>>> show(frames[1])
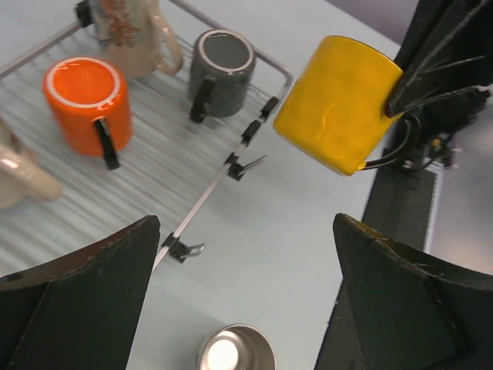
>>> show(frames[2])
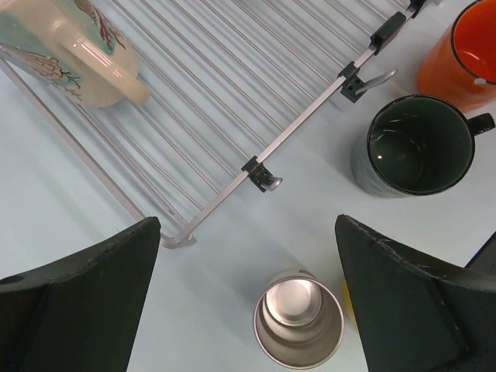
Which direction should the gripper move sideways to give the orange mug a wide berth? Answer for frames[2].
left
